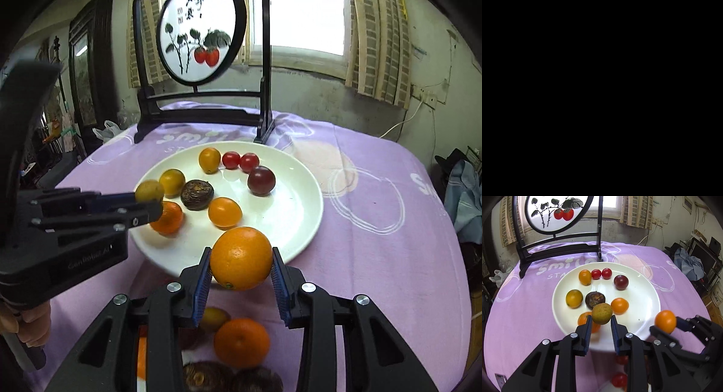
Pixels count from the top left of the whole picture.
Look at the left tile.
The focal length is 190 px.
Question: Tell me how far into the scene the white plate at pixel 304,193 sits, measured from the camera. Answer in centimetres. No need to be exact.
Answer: The white plate at pixel 304,193 appears at a camera distance of 25 cm.

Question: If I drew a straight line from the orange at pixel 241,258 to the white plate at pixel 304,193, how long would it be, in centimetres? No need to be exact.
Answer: The segment joining the orange at pixel 241,258 and the white plate at pixel 304,193 has a length of 18 cm.

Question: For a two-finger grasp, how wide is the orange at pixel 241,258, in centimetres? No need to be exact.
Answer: The real-world width of the orange at pixel 241,258 is close to 4 cm.

